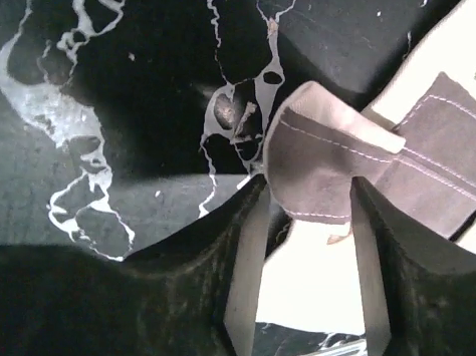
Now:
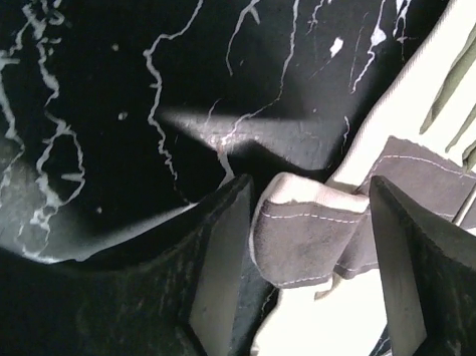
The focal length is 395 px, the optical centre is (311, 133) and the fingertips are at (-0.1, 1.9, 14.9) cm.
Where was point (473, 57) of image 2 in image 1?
out of view
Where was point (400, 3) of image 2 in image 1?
out of view
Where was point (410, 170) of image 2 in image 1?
[454, 123]
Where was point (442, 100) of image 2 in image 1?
out of view
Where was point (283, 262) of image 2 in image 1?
[299, 187]
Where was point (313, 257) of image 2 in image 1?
[334, 192]
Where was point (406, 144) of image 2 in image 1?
[456, 88]
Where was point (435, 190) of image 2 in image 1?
out of view
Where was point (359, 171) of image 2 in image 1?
[400, 106]
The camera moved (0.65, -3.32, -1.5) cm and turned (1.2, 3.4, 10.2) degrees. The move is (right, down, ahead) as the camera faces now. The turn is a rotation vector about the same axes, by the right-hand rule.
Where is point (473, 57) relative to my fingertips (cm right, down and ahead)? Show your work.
Same point in image 1: out of view, so can't triangulate
Depth by eye ≈ 17.9 cm
Right of the camera = (x - centre x) * depth / focal length = (473 - 311) * 17.9 / 395 = 7.3 cm
Down from the camera = (y - centre y) * depth / focal length = (57 - 133) * 17.9 / 395 = -3.4 cm
Offset = (right, down, depth) - fingertips = (7.3, -3.4, 17.9) - (-0.1, 1.9, 14.9) = (7.4, -5.3, 3.0) cm
Would closing now pinch that exact spot? no
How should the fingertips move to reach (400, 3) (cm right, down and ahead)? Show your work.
Same point in image 1: out of view, so can't triangulate
Depth by eye ≈ 15.5 cm
Right of the camera = (x - centre x) * depth / focal length = (400 - 311) * 15.5 / 395 = 3.5 cm
Down from the camera = (y - centre y) * depth / focal length = (3 - 133) * 15.5 / 395 = -5.1 cm
Offset = (right, down, depth) - fingertips = (3.5, -5.1, 15.5) - (-0.1, 1.9, 14.9) = (3.6, -7.0, 0.6) cm
Would closing now pinch that exact spot? no
